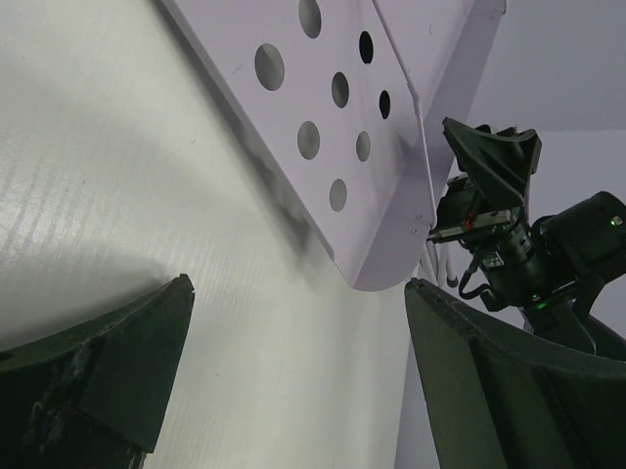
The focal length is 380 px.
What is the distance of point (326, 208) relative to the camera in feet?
0.730

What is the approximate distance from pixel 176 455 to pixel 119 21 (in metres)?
0.170

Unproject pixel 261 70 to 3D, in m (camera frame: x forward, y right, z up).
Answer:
(0.174, -0.025, 0.077)

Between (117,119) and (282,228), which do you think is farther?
(282,228)

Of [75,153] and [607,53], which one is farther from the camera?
[607,53]

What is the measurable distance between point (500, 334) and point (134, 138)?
0.130 m

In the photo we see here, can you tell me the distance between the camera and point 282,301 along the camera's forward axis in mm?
246

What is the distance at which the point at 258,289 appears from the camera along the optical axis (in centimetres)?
21.9

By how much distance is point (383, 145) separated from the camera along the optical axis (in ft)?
0.901

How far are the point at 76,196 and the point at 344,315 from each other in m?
0.286

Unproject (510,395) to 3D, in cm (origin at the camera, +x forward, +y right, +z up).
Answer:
(7.1, 3.6, -2.9)

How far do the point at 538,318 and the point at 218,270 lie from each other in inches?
11.08

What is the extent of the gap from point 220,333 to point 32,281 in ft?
0.311

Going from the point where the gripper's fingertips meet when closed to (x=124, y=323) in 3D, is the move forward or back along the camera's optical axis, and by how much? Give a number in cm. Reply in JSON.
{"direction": "back", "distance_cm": 5.2}

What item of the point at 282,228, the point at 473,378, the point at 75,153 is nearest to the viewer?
the point at 473,378

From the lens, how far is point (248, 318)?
0.211m

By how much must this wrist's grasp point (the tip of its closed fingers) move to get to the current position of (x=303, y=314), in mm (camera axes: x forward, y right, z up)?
(130, -2, -36)

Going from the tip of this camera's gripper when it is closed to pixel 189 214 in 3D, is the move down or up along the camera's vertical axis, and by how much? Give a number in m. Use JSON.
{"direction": "up", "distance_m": 0.029}

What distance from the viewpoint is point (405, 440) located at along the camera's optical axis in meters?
0.720

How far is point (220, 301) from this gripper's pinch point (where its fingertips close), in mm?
56

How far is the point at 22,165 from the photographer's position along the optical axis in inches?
3.99

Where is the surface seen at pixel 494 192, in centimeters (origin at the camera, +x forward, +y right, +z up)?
(27.2, 12.8, 3.3)

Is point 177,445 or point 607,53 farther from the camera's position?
point 607,53

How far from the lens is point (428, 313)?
12.0 centimetres

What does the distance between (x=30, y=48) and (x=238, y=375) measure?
0.540 feet

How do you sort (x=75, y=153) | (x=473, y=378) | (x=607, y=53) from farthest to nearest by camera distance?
(x=607, y=53) → (x=75, y=153) → (x=473, y=378)

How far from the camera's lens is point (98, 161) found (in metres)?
0.122
